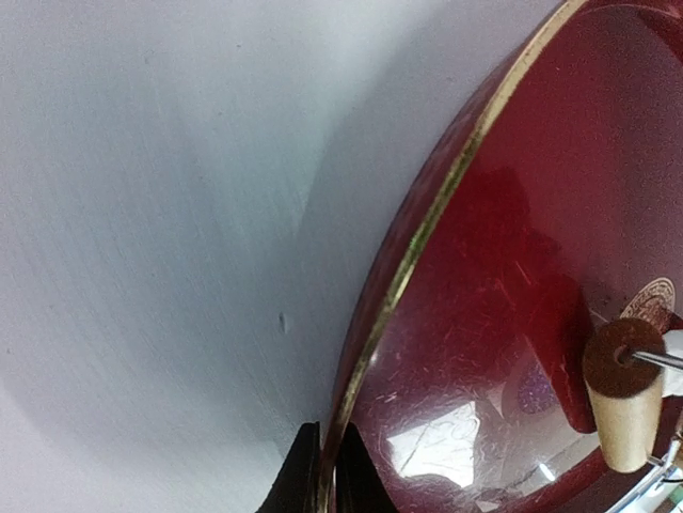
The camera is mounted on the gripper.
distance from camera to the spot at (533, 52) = 69 mm
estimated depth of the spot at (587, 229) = 92 mm
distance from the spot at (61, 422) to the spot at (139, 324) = 49 mm
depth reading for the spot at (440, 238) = 81 mm
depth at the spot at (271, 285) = 79 mm
